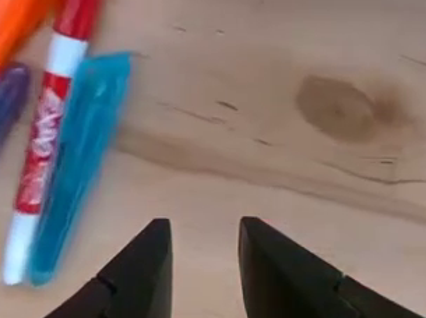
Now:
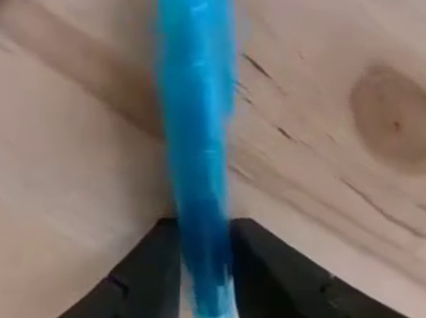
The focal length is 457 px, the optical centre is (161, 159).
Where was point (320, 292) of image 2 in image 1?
on the gripper
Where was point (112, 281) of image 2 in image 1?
on the gripper
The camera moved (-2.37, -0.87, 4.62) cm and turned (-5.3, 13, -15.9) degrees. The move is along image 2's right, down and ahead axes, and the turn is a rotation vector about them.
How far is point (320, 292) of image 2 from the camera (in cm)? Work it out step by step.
In image 1: it moves with the camera, so can't triangulate
Depth ≈ 6.9 cm
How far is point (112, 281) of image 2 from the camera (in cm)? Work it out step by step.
In image 1: it moves with the camera, so can't triangulate
Depth ≈ 7.5 cm
